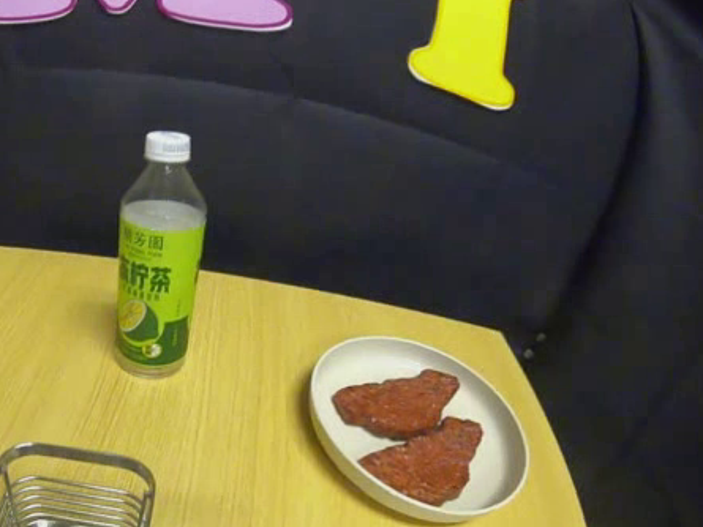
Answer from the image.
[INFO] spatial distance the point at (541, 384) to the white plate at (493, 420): 515 mm
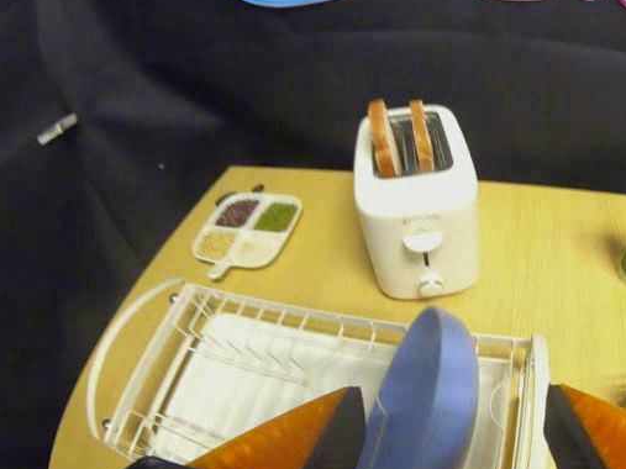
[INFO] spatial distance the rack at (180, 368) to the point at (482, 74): 610 mm
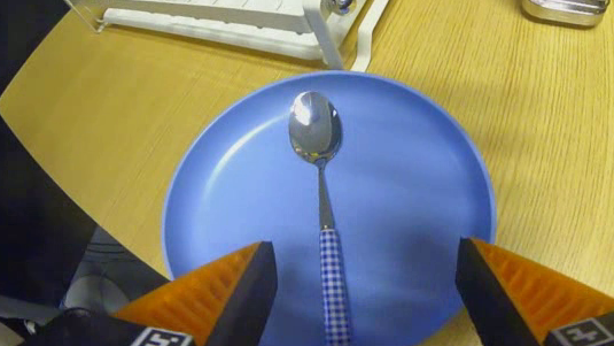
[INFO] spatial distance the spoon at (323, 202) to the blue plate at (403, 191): 46 mm
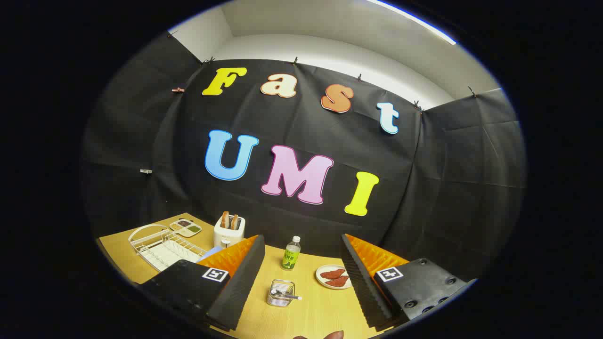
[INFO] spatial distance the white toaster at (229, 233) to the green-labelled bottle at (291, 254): 257 mm
